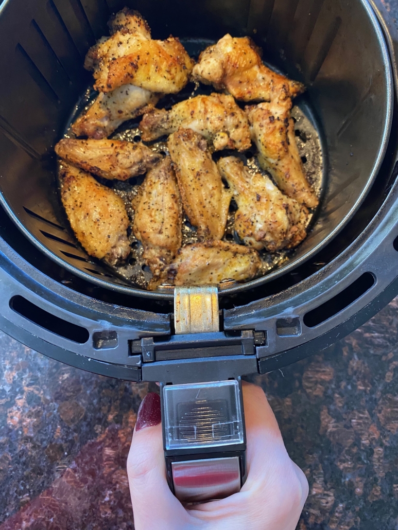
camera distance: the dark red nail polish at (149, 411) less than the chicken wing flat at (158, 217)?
Yep
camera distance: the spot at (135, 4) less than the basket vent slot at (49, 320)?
Nope
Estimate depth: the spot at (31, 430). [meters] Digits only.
0.271
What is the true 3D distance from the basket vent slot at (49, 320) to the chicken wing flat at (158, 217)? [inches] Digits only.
3.9
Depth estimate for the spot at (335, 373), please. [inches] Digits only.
10.9
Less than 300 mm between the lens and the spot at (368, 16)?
Yep
